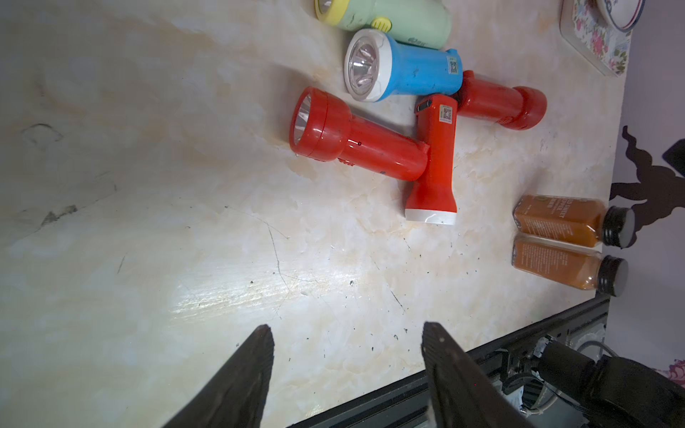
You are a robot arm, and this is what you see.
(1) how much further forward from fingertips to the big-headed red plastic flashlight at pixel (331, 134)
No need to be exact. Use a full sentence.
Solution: The along-axis distance from the fingertips to the big-headed red plastic flashlight at pixel (331, 134) works out to 0.11 m.
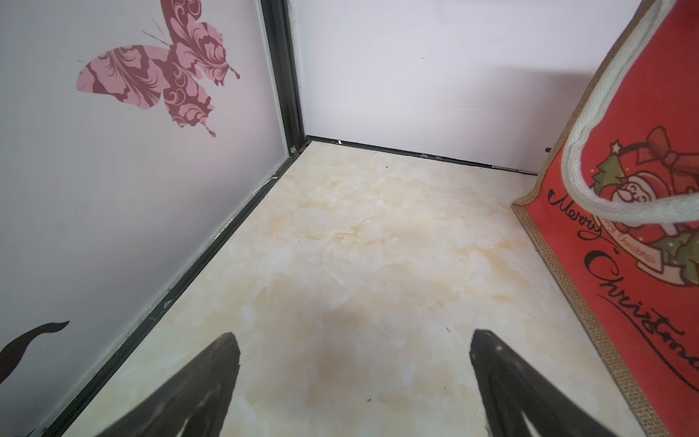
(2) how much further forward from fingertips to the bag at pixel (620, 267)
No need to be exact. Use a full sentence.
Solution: The along-axis distance from the fingertips to the bag at pixel (620, 267) works out to 0.09 m.
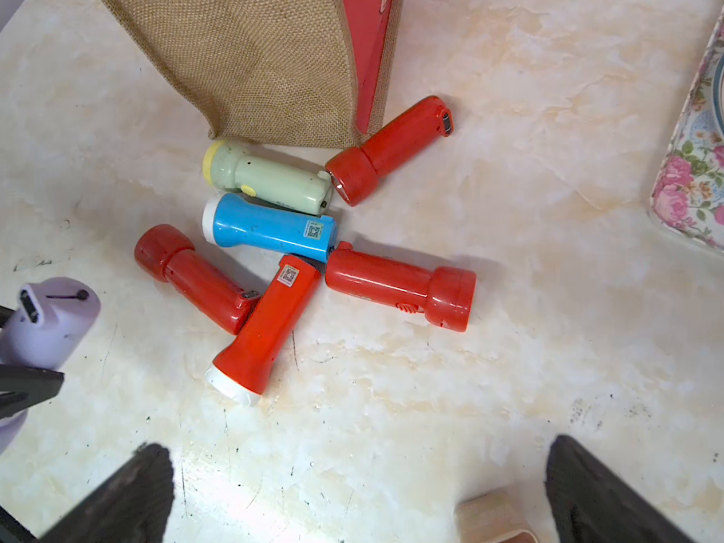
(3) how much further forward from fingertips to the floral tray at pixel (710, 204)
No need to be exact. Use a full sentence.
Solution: The along-axis distance from the fingertips to the floral tray at pixel (710, 204) works out to 0.23 m.
